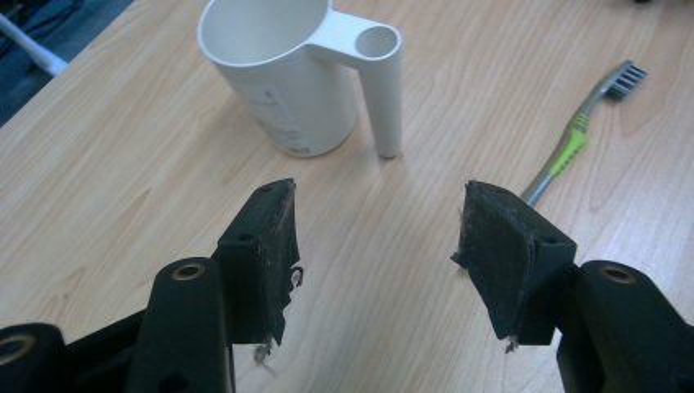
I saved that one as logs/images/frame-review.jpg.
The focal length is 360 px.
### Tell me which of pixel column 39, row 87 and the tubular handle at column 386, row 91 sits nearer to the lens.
the tubular handle at column 386, row 91

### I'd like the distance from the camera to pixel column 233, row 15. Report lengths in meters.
0.211 meters

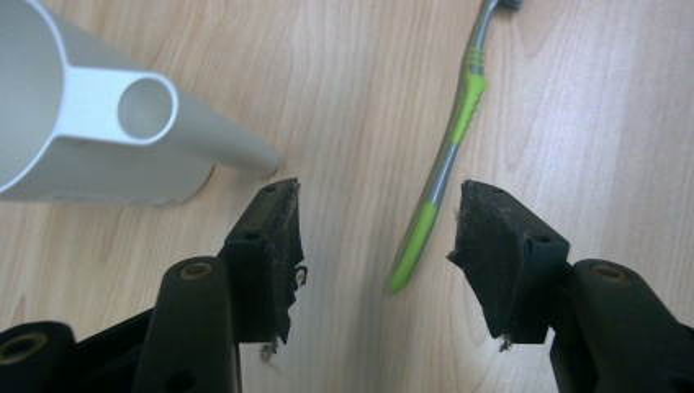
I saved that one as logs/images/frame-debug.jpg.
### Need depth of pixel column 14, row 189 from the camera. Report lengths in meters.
0.118 meters

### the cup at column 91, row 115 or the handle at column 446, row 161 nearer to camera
the cup

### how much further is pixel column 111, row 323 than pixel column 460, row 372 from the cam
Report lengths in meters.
0.040 meters

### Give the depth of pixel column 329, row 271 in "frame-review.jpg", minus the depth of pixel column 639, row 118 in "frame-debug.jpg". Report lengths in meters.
0.054 meters

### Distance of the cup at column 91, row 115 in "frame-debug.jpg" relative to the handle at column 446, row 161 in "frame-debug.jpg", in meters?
0.145 meters

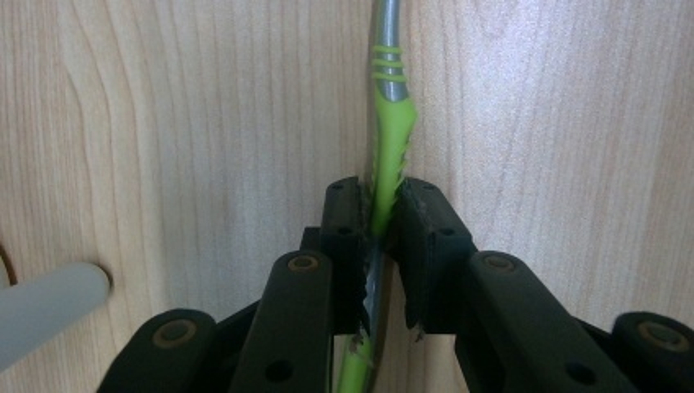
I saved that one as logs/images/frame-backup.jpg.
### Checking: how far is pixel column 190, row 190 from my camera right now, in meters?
0.114 meters

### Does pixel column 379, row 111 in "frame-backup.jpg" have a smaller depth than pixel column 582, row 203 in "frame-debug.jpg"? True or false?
true

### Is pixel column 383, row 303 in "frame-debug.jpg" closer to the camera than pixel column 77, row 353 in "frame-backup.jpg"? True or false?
false

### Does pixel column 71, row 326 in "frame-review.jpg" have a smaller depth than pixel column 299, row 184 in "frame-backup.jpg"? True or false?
false

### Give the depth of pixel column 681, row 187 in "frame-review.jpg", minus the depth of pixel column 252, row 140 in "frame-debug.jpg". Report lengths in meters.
0.042 meters

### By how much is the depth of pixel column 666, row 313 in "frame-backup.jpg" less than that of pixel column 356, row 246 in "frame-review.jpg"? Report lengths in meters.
0.122 meters

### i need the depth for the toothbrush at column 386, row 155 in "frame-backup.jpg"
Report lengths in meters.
0.084 meters

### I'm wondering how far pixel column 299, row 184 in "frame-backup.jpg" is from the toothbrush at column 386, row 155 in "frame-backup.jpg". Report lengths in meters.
0.036 meters

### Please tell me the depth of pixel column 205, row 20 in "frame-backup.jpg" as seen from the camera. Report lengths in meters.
0.104 meters

